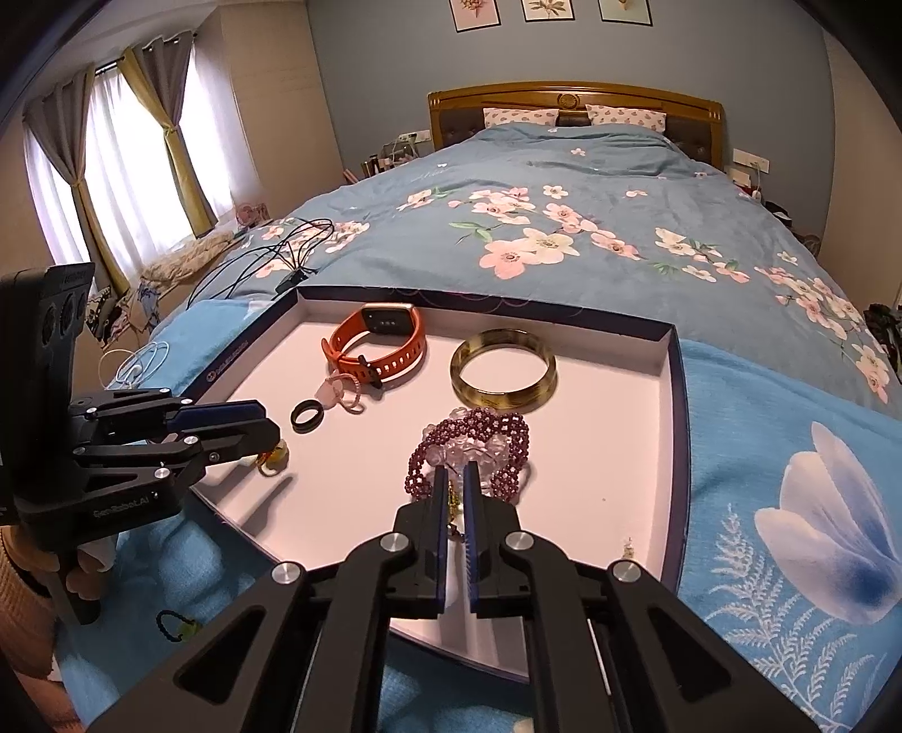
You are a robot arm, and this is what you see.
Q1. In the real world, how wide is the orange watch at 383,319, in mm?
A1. 64 millimetres

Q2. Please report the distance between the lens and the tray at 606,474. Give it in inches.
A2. 5.9 inches

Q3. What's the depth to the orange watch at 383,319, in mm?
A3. 239 millimetres

